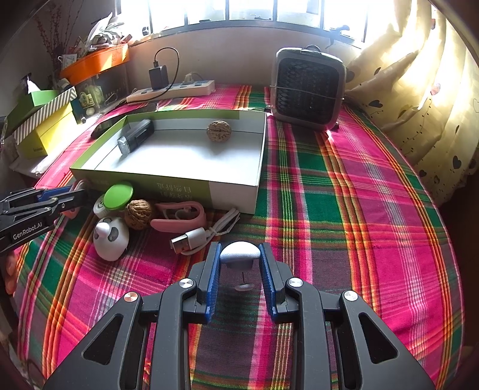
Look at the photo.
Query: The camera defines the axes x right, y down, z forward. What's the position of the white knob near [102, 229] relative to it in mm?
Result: (-114, 24, 123)
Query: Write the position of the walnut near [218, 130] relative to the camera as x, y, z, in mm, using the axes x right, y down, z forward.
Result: (-24, -89, 220)
